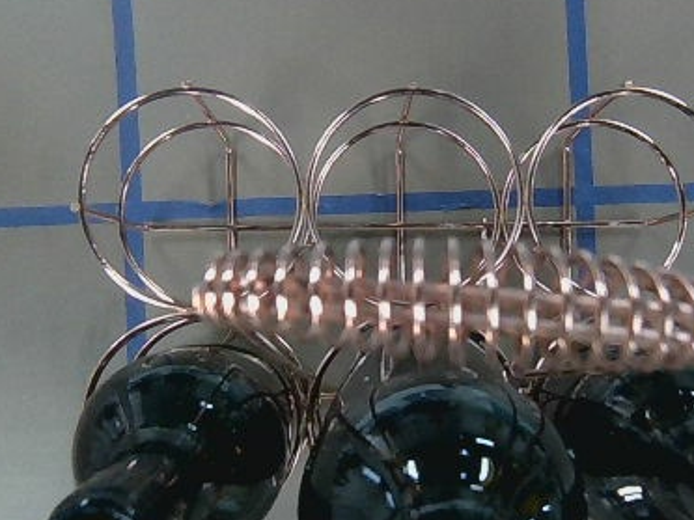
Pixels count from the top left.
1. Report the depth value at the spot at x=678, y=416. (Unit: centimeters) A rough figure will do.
27 centimeters
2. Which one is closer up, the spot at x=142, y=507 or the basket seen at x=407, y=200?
the spot at x=142, y=507
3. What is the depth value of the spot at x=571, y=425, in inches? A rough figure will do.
12 inches
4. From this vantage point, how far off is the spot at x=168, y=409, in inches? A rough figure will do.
11 inches
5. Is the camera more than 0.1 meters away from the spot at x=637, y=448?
yes
